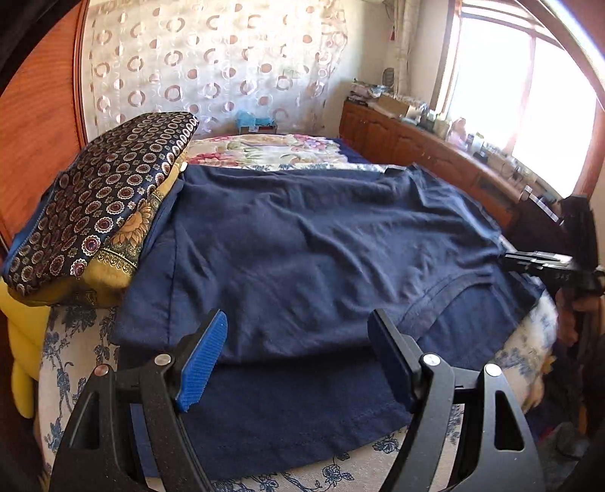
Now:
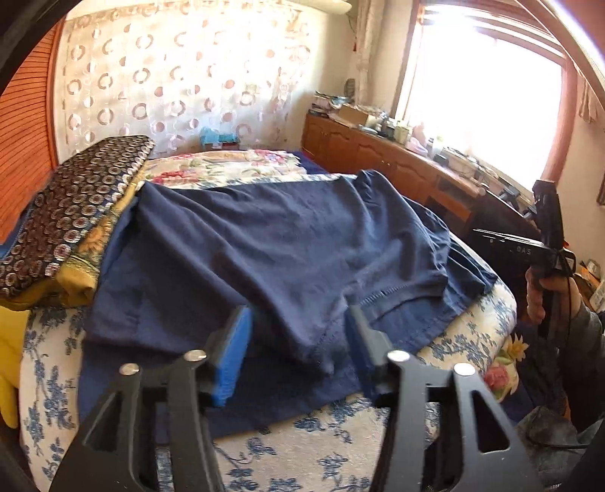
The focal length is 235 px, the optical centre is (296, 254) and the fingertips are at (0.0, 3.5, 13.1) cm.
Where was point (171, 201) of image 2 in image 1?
[221, 185]
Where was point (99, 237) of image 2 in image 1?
[138, 226]
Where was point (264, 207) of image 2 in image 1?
[316, 197]
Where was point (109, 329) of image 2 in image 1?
[139, 332]
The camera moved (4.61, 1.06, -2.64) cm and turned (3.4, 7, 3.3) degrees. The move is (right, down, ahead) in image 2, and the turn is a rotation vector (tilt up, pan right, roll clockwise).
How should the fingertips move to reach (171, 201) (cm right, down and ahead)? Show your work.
Match in image 1: (221, 185)
Lens distortion: too large to triangulate
Depth ≈ 27.8 cm
Right of the camera ≈ -16.9 cm
Down from the camera ≈ -7.2 cm
From the fingertips = (right, down, depth) − fingertips = (-16.9, -7.2, 27.8) − (0.0, 3.5, 13.1) = (-16.9, -10.7, 14.7) cm
Is that point where the fingertips would close? no
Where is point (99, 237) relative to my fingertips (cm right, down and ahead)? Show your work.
Match in image 1: (138, 226)
Lens distortion: too large to triangulate
Depth ≈ 17.4 cm
Right of the camera ≈ -19.9 cm
Down from the camera ≈ -1.7 cm
From the fingertips = (right, down, depth) − fingertips = (-19.9, -1.7, 17.4) − (0.0, 3.5, 13.1) = (-19.9, -5.2, 4.3) cm
Is that point where the fingertips would close? no
